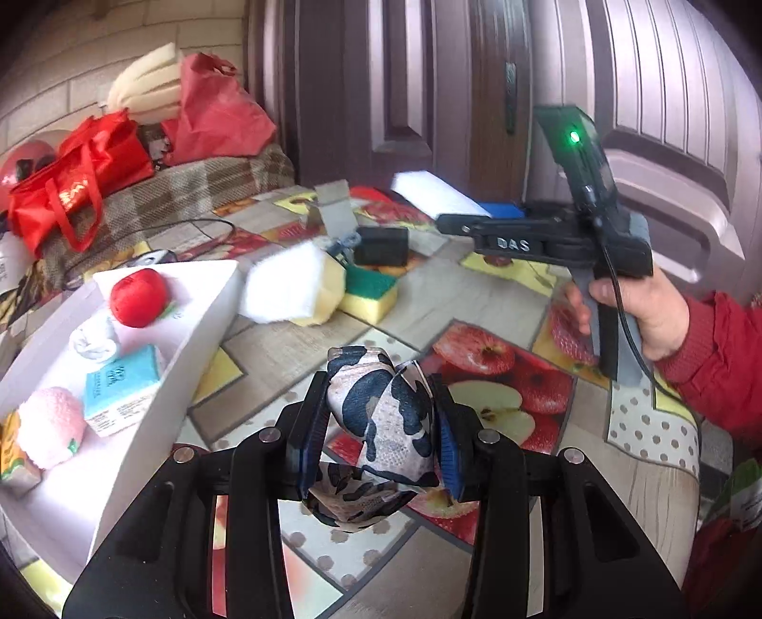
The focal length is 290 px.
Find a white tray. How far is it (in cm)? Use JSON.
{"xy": [143, 429], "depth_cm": 11.5}
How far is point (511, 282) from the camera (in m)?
0.31
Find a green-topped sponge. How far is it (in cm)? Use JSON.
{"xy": [369, 295], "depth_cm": 24.0}
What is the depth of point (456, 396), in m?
0.19
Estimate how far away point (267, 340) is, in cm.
23.2
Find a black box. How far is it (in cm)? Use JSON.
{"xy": [381, 245], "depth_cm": 32.9}
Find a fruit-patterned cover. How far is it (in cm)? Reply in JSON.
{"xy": [476, 372], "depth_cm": 20.3}
